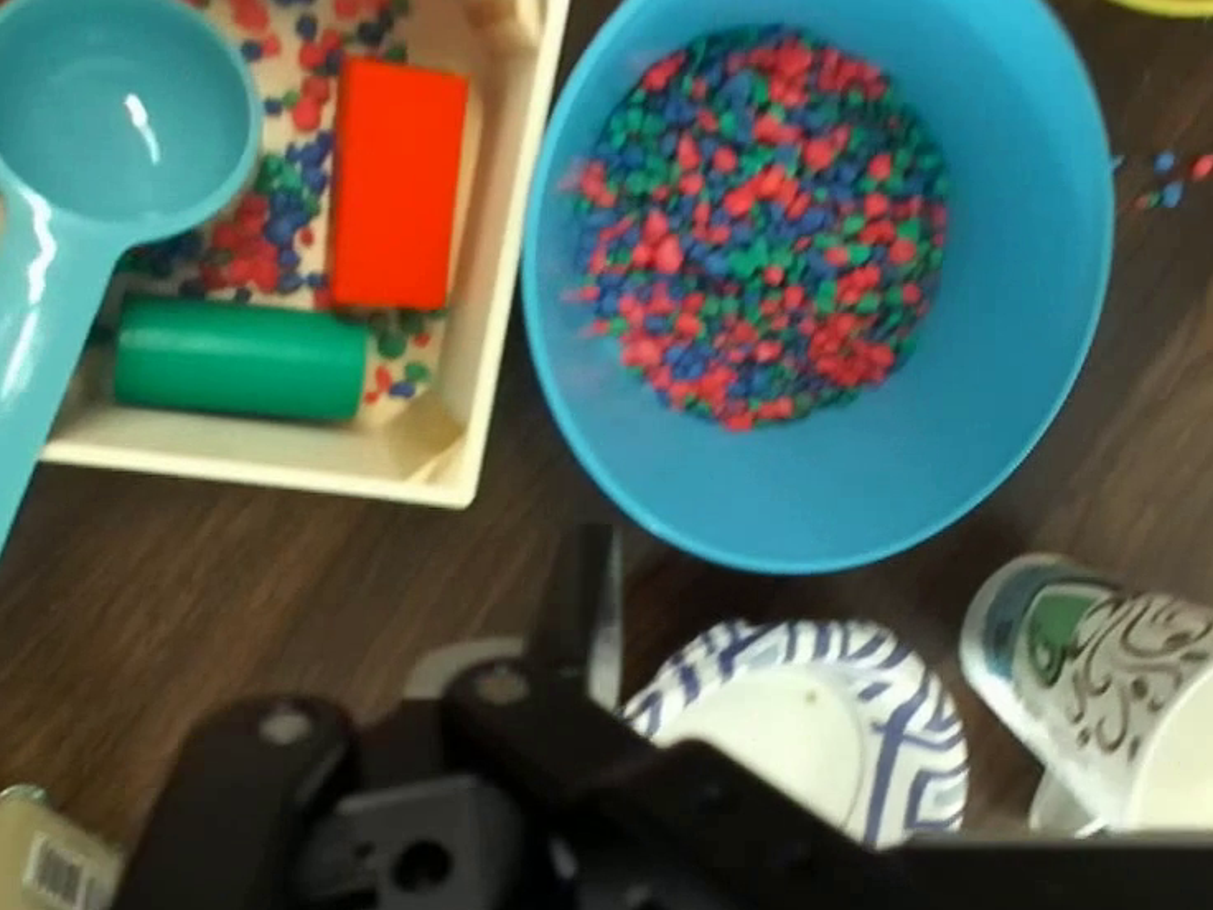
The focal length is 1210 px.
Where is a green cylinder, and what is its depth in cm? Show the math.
Position in the image: (241, 360)
Edge pixels: (235, 415), (245, 305)
Size in the image = √((245 − 235)² + (415 − 305)²) = 110 px
True size ≈ 2.9 cm
Distance = focal length × true size / size in the image = 1210 × 2.9 / 110 = 31.9 cm
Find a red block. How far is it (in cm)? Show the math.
Position in the image: (396, 185)
Edge pixels: (389, 308), (406, 65)
Size in the image = √((406 − 389)² + (308 − 65)²) = 244 px
True size ≈ 6.2 cm
Distance = focal length × true size / size in the image = 1210 × 6.2 / 244 = 30.7 cm
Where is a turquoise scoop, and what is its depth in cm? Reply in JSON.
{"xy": [46, 276], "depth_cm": 26.6}
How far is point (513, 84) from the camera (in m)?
0.305
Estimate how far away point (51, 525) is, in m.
0.332
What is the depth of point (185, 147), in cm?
28.9
